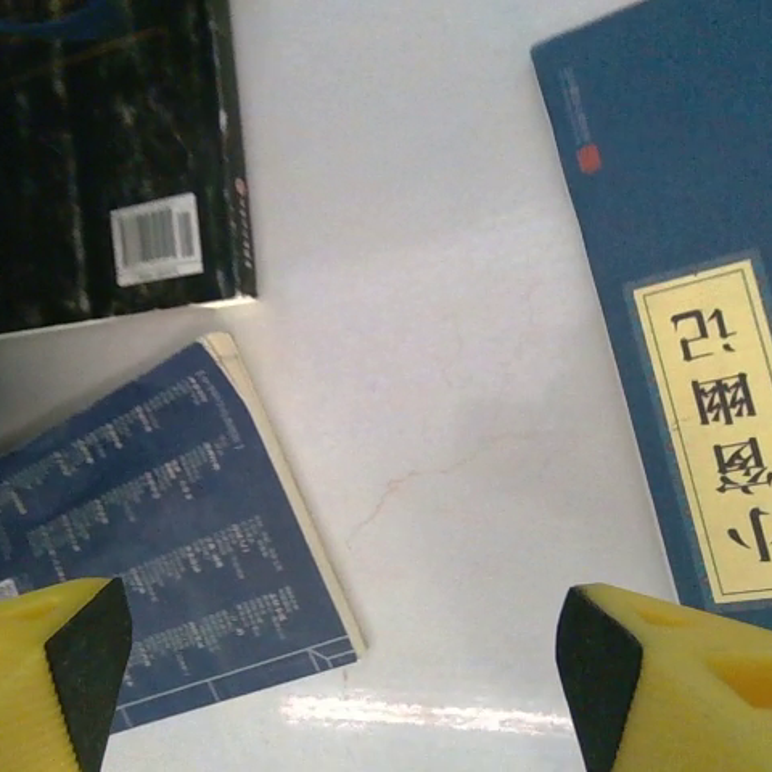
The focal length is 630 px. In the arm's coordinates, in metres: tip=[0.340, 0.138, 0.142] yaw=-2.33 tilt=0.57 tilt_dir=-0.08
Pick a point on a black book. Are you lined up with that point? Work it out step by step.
Black book: at (89, 161)
Going straight down, the gripper lands at: (482, 475)
Gap right in the image ≈ -0.150 m
Gap up in the image ≈ 0.116 m
Image right, in the arm's axes = (cos(yaw), sin(yaw)) = (cos(-2.33), sin(-2.33)) = (-0.688, -0.725)
Image up, in the arm's axes = (-sin(yaw), cos(yaw)) = (0.725, -0.688)
Move = gap right * image right + gap up * image up = -0.150 * (-0.688, -0.725) + 0.116 * (0.725, -0.688) = (0.187, 0.029) m
New position = tip + move = (0.340, 0.138) + (0.187, 0.029) = (0.527, 0.167) m
Length of the move = sqrt(0.187^2 + 0.029^2) = 0.189 m
Lined up (within 0.02 m)? 0.189 >= 0.02, so no
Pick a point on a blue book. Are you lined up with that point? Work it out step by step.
Blue book: at (145, 531)
Going straight down, the gripper lands at: (482, 475)
Gap right in the image ≈ -0.132 m
Gap up in the image ≈ -0.030 m
Image right, in the arm's axes = (cos(yaw), sin(yaw)) = (cos(-2.33), sin(-2.33)) = (-0.688, -0.725)
Image up, in the arm's axes = (-sin(yaw), cos(yaw)) = (0.725, -0.688)
Move = gap right * image right + gap up * image up = -0.132 * (-0.688, -0.725) + (-0.030) * (0.725, -0.688) = (0.069, 0.116) m
New position = tip + move = (0.340, 0.138) + (0.069, 0.116) = (0.409, 0.254) m
Length of the move = sqrt(0.069^2 + 0.116^2) = 0.135 m
Lined up (within 0.02 m)? 0.135 >= 0.02, so no
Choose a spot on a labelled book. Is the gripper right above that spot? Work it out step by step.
Labelled book: at (724, 306)
Going straight down, the gripper lands at: (482, 475)
Gap right in the image ≈ 0.068 m
Gap up in the image ≈ 0.053 m
Image right, in the arm's axes = (cos(yaw), sin(yaw)) = (cos(-2.33), sin(-2.33)) = (-0.688, -0.725)
Image up, in the arm's axes = (-sin(yaw), cos(yaw)) = (0.725, -0.688)
Move = gap right * image right + gap up * image up = 0.068 * (-0.688, -0.725) + 0.053 * (0.725, -0.688) = (-0.008, -0.086) m
New position = tip + move = (0.340, 0.138) + (-0.008, -0.086) = (0.332, 0.052) m
Length of the move = sqrt((-0.008)^2 + (-0.086)^2) = 0.086 m
Lined up (within 0.02 m)? 0.086 >= 0.02, so no
